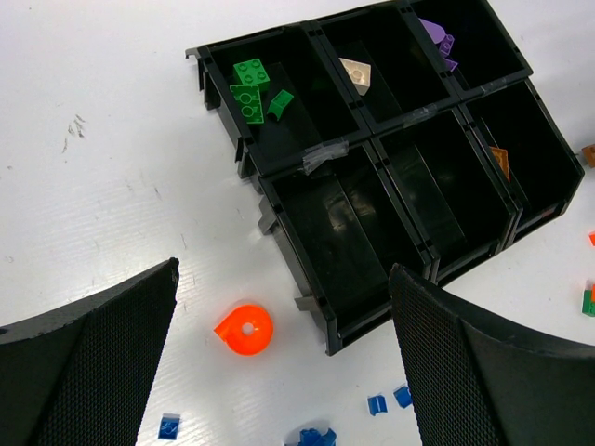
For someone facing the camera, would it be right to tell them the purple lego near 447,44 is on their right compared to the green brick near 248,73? no
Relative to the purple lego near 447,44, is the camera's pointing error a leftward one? yes
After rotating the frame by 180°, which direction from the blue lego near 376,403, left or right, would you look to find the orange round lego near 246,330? right
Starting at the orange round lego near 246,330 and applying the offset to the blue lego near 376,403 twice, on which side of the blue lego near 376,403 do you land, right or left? right
